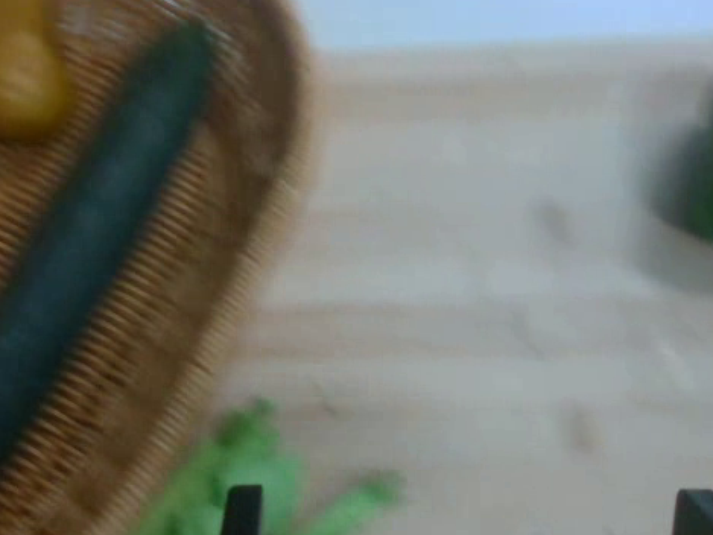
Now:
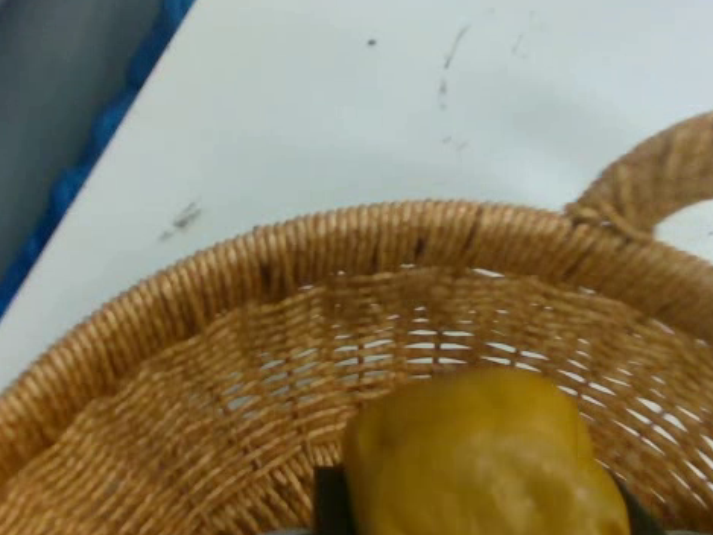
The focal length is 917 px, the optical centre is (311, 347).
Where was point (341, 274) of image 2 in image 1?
out of view
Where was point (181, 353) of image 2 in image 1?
out of view
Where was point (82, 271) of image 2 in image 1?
out of view
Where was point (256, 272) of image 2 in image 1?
out of view
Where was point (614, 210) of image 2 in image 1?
out of view
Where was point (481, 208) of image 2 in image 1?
out of view
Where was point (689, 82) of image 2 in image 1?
out of view
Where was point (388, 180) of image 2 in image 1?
out of view
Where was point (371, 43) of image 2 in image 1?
out of view
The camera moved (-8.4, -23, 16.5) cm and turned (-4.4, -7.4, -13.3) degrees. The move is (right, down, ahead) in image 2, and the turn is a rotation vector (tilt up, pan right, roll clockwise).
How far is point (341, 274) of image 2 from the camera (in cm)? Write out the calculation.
In image 1: out of view, so can't triangulate
Depth ≈ 24.3 cm
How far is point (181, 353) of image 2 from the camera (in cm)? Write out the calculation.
In image 1: out of view, so can't triangulate
Depth ≈ 24.2 cm
